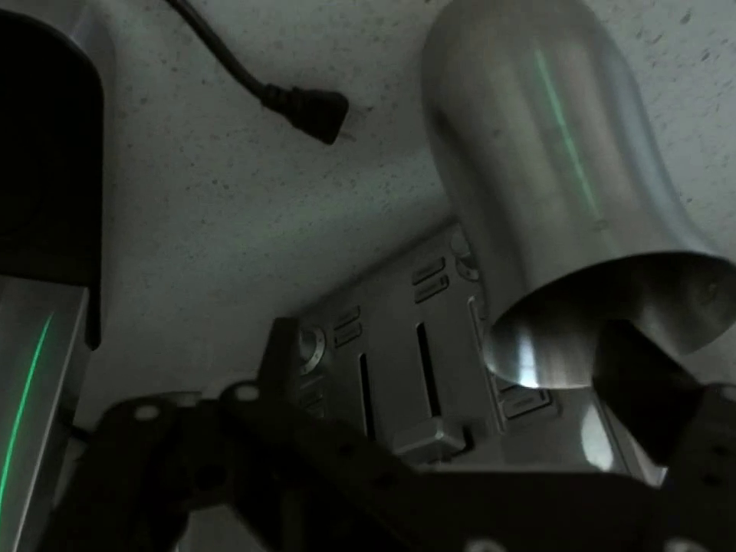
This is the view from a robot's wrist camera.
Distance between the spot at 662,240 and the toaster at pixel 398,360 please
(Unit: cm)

19.3 centimetres

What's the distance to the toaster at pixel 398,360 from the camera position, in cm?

33.8 centimetres

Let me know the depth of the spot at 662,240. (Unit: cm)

16.8 centimetres

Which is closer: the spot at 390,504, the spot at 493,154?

The spot at 390,504

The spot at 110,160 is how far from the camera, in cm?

30.9 centimetres

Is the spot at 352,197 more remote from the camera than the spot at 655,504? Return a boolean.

True

